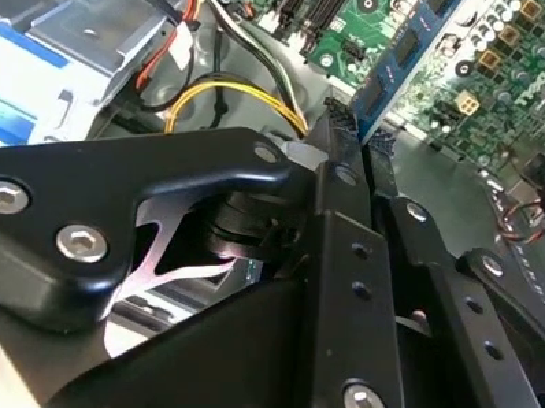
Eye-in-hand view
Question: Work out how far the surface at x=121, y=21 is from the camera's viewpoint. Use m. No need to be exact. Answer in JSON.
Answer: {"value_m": 0.24}

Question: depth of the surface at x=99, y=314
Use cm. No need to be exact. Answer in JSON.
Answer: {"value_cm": 8}

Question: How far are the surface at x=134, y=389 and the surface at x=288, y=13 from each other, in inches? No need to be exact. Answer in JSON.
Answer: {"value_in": 11}

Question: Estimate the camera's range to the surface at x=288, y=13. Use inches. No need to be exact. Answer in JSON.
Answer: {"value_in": 12}

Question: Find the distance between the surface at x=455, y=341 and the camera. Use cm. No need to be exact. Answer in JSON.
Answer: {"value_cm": 8}

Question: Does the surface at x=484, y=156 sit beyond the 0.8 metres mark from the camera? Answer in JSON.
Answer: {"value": false}

